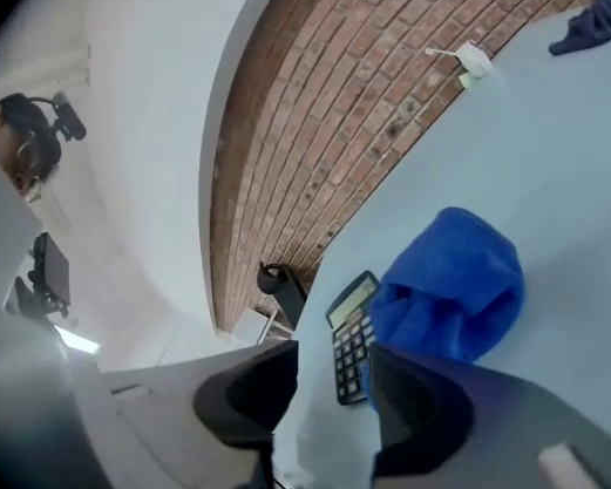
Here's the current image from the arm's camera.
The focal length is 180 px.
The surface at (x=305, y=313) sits 0.615 meters from the camera.
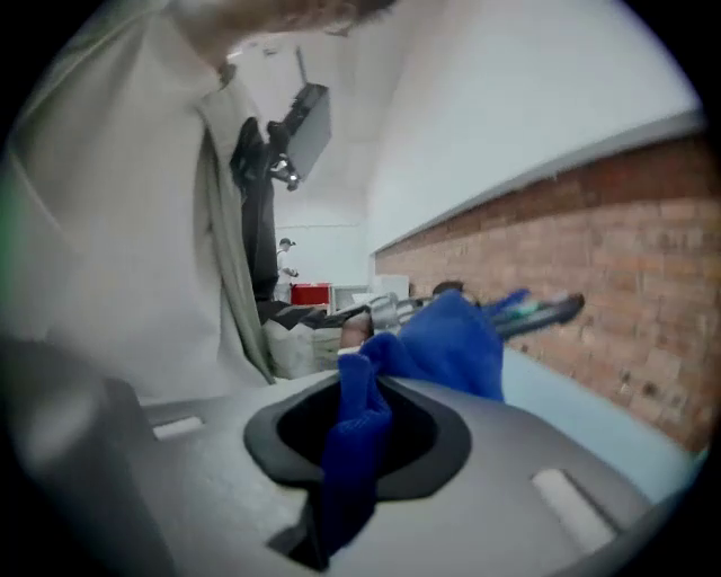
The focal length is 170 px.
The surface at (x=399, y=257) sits 2.190 meters from the camera.
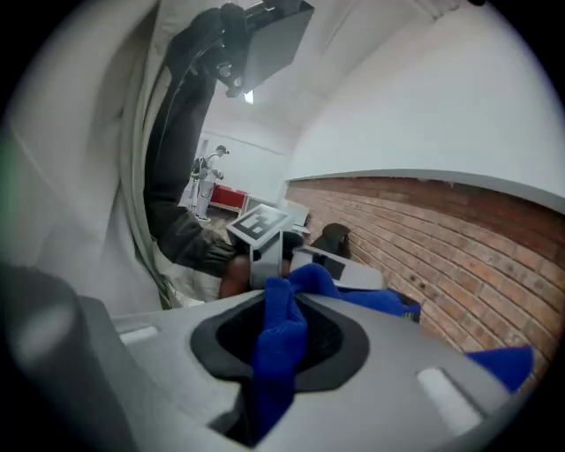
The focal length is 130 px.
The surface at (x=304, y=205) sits 2.122 meters from the camera.
